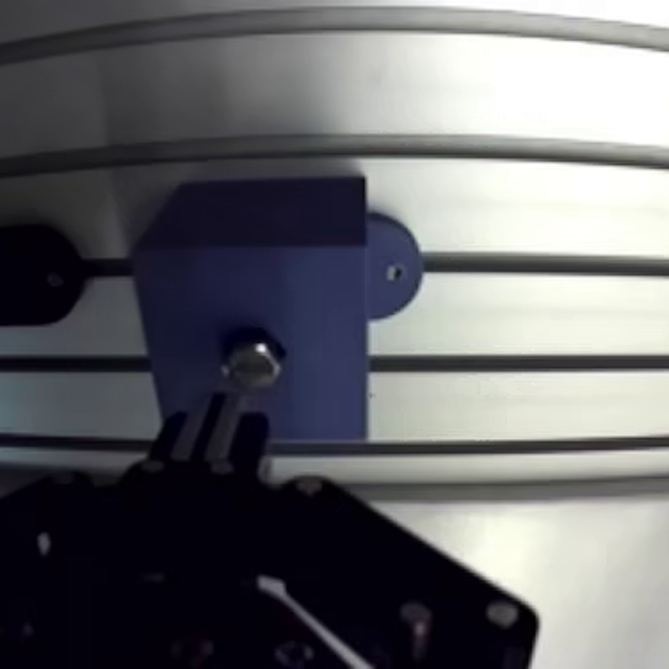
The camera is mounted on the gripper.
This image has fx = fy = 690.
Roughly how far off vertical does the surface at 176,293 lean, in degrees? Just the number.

87

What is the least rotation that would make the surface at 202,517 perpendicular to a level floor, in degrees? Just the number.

13

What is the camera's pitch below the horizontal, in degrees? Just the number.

59

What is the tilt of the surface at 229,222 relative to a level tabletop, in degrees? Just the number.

90

